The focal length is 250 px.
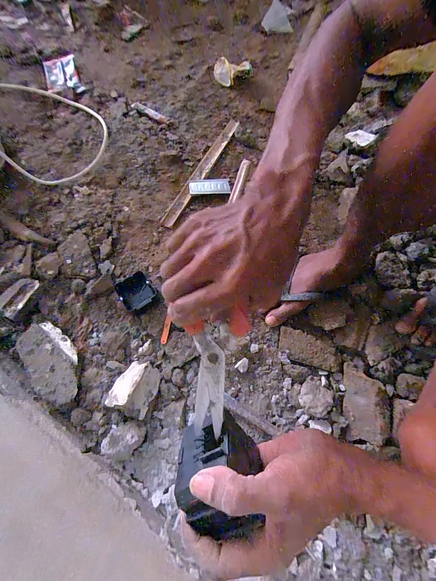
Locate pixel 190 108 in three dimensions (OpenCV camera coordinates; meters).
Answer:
(-0.075, -0.489, 0.678)

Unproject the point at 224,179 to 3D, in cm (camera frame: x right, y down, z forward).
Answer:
(1.6, -27.2, 62.0)

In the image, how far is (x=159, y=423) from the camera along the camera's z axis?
0.46 metres

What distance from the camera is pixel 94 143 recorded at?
2.120 ft

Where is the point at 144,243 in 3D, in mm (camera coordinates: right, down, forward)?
(-170, -108, 584)

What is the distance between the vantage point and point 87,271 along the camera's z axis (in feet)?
1.77

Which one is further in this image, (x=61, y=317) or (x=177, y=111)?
(x=177, y=111)

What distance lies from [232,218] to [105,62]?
3.507 ft

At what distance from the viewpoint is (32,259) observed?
21.21 inches

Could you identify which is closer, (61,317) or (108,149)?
(61,317)

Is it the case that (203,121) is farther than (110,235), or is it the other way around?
(203,121)

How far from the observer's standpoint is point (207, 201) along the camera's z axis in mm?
613

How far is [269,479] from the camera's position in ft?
0.56

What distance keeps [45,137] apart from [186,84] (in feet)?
1.31

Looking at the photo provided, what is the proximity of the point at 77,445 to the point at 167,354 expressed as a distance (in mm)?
198

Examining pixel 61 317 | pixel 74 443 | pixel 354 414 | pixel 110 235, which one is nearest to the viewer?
pixel 74 443

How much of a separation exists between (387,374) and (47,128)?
0.95 metres

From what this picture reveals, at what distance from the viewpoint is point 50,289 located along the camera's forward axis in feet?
1.69

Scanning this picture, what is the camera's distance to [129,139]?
2.147 feet

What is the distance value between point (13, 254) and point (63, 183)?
0.20 metres

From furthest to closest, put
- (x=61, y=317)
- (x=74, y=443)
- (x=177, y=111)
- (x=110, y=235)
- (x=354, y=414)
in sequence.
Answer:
1. (x=177, y=111)
2. (x=110, y=235)
3. (x=61, y=317)
4. (x=354, y=414)
5. (x=74, y=443)

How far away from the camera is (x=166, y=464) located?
1.399 feet

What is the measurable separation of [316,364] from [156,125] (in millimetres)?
718
